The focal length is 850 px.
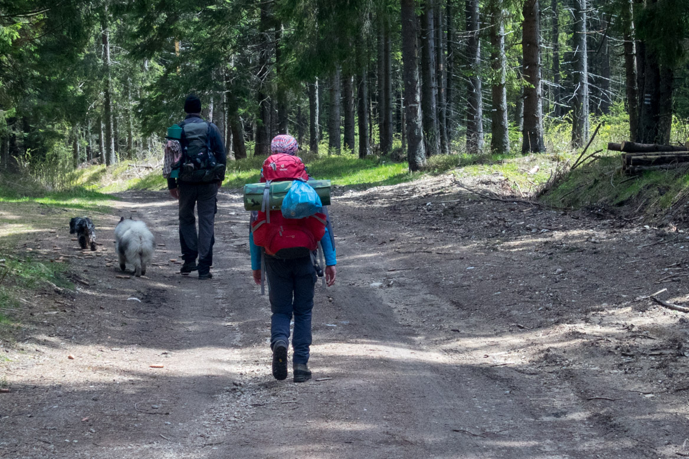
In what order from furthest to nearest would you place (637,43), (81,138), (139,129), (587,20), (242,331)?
1. (81,138)
2. (587,20)
3. (139,129)
4. (637,43)
5. (242,331)

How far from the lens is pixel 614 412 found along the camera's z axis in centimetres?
618

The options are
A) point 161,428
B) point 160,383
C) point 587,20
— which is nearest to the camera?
point 161,428

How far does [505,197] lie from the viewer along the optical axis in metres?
18.8

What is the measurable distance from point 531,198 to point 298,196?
12.9m

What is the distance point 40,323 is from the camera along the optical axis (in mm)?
9169

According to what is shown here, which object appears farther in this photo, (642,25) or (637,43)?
(637,43)

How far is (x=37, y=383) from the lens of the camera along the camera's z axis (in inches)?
282

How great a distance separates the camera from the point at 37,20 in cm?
2703

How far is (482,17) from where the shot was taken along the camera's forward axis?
38424 millimetres

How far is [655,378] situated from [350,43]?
897 inches

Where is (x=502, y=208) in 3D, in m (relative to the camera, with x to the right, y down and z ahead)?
(3.26, -0.44, 17.31)

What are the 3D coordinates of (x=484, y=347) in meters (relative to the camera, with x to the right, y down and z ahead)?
(1.40, 1.19, 8.45)

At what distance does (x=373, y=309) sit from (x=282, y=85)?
2600 cm

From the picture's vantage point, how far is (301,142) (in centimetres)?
7293

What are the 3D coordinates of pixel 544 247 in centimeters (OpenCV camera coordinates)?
(314, 28, 1315)

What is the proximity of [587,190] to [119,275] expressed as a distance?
9.63 meters

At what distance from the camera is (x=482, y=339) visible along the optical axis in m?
8.77

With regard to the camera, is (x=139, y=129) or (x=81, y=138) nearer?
(x=139, y=129)

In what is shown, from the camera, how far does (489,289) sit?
36.3 feet

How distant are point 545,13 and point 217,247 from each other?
49.5 m

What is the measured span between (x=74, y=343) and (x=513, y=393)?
4528 millimetres

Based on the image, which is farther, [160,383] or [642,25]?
[642,25]
